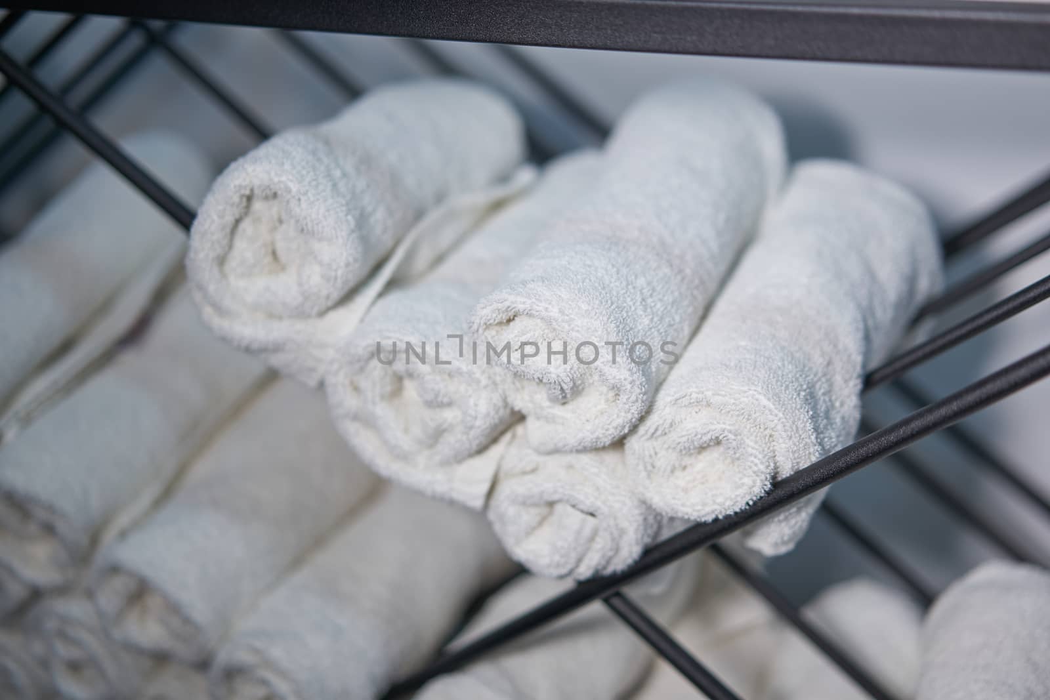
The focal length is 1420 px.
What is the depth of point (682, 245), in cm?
63.7
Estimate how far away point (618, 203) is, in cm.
64.7
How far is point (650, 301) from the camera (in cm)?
60.5
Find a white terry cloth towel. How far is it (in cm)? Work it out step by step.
Pixel: (787, 350)
Edge pixels: (682, 516), (894, 183)
Size in the image = √((894 − 682)² + (516 − 183)²) = 395 px
True size ≈ 17.5 cm
Distance = focal length × true size / size in the image = 1420 × 17.5 / 395 = 62.9 cm
